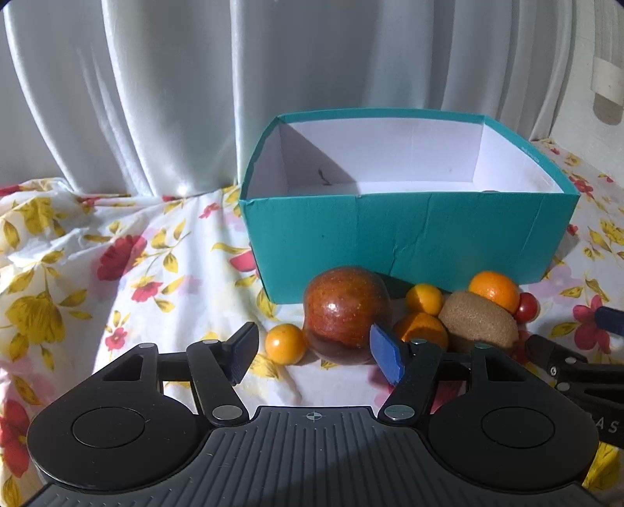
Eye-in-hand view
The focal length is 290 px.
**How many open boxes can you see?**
I can see one open box.

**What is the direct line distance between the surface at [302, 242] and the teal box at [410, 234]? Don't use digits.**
Eight centimetres.

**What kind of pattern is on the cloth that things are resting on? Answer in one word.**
Floral

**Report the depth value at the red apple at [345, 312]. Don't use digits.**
Seventeen centimetres.

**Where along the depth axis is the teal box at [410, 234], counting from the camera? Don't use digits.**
Twenty centimetres.

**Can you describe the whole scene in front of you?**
A teal box with a white interior sits open on a white cloth printed with red and yellow flowers, with a pale curtain behind it. In front of the box is a group of round, fruit-like items in red, orange and brown. My black gripper, with blue pads on its fingers, is in the foreground.

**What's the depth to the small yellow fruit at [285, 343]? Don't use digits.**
Twenty centimetres.

